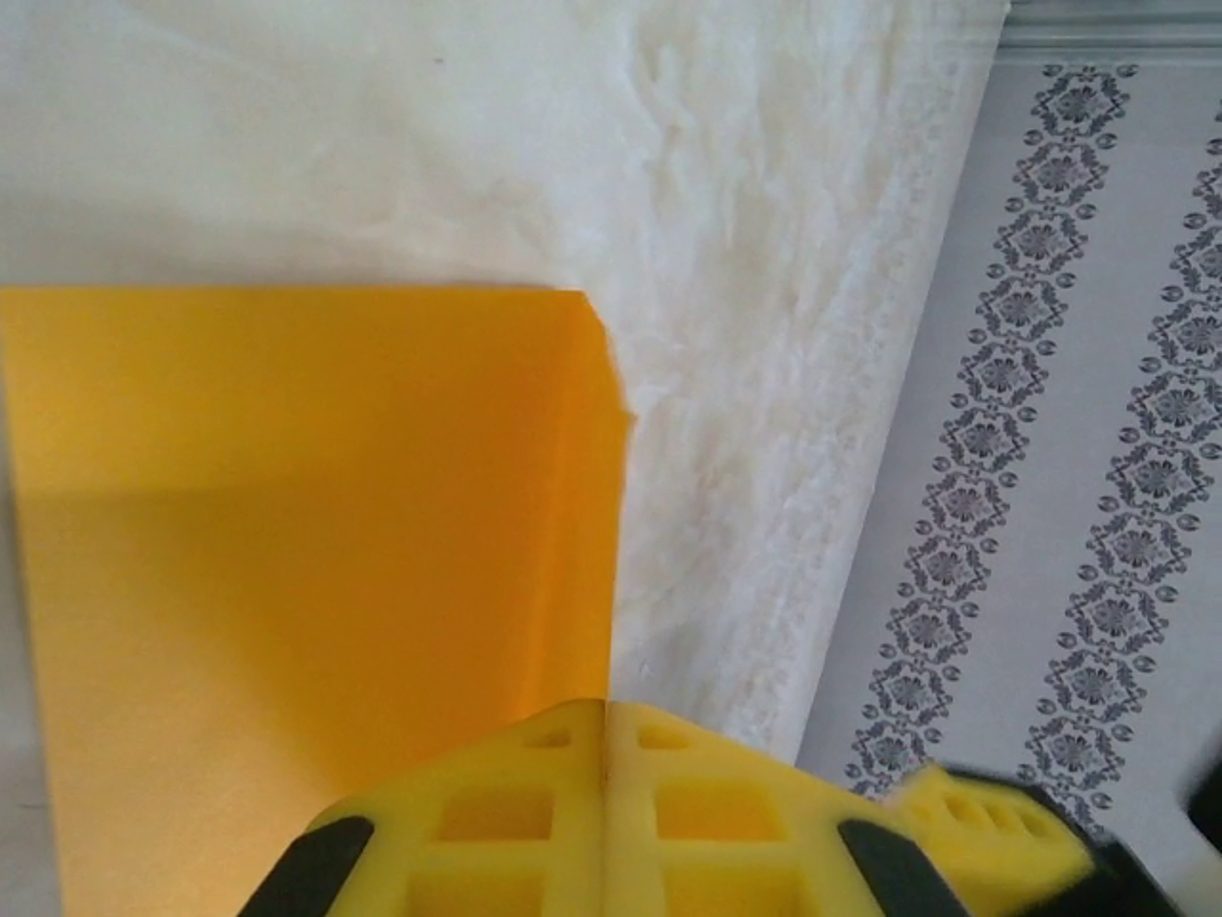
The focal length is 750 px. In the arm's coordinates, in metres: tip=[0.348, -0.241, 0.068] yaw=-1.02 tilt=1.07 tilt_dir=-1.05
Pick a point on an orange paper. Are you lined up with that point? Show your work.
Orange paper: pixel (316, 514)
Spot straight below the gripper: (318, 614)
Gap right in the image ≈ 0.004 m
Gap up in the image ≈ 0.015 m
Image right, in the arm's axes = (cos(yaw), sin(yaw)) = (cos(-1.02), sin(-1.02)) = (0.523, -0.852)
Image up, in the arm's axes = (-sin(yaw), cos(yaw)) = (0.852, 0.523)
Move = gap right · image right + gap up · image up = 0.004 · (0.523, -0.852) + 0.015 · (0.852, 0.523) = (0.015, 0.004) m
Target = tip + move = (0.348, -0.241) + (0.015, 0.004) = (0.363, -0.237) m
Length of the move = √(0.015² + 0.004²) = 0.016 m
Lined up (within 0.02 m)? 0.016 < 0.02, so yes
